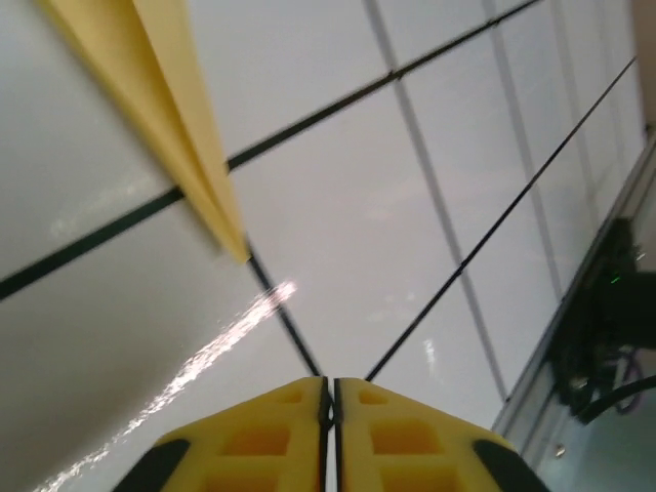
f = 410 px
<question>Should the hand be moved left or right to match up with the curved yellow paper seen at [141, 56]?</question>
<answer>left</answer>
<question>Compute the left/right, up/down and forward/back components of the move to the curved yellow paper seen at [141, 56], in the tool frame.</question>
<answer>51 mm to the left / 70 mm up / 49 mm forward</answer>
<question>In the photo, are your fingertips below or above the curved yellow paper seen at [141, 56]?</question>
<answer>below</answer>
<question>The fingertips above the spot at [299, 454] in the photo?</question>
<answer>yes</answer>
